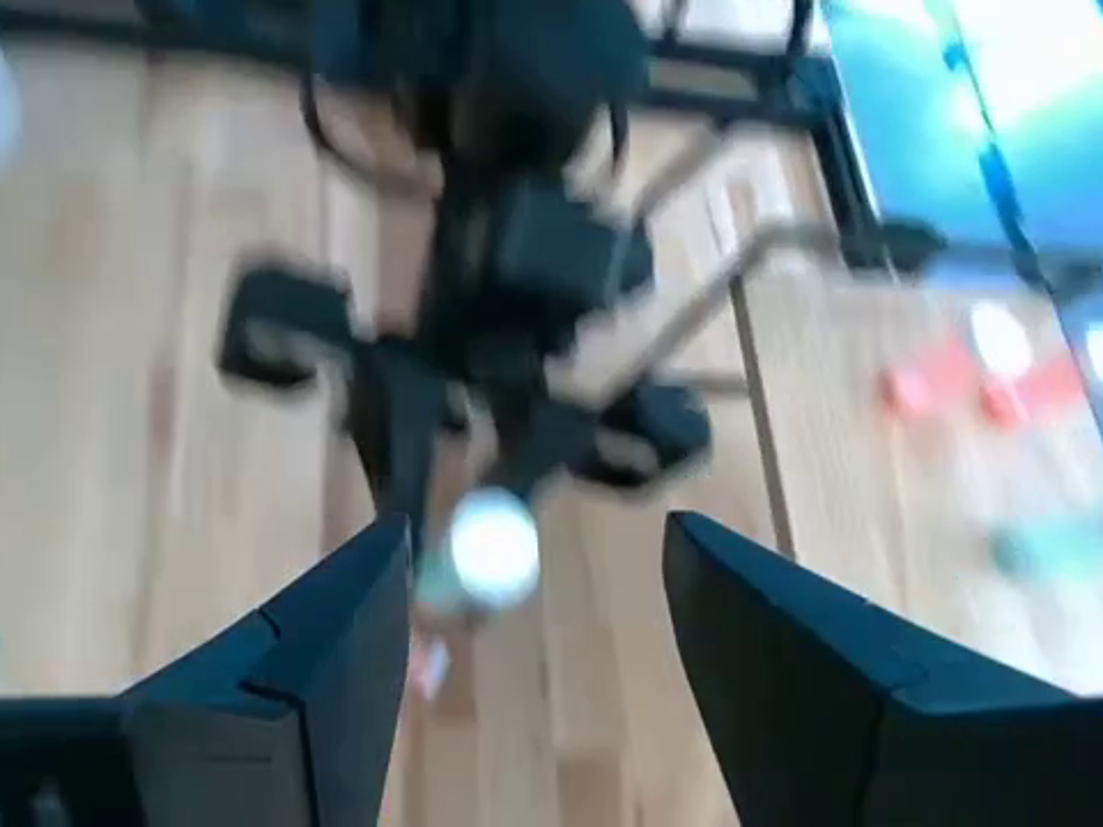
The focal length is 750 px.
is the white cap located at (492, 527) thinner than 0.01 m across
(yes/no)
No

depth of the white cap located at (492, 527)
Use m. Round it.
0.20

